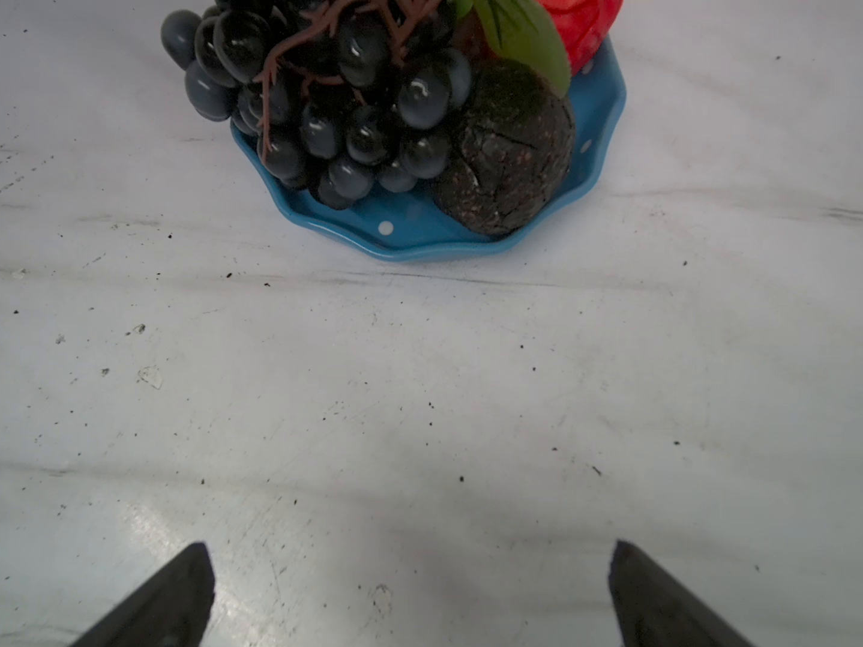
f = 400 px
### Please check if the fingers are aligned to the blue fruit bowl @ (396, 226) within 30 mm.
No.

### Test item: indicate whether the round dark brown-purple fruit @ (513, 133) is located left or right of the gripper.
right

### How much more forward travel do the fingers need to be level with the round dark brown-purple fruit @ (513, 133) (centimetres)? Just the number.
9.7

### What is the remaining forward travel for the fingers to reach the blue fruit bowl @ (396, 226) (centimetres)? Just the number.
13.5

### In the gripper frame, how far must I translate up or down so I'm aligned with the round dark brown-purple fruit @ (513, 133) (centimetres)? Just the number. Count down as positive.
-8.7

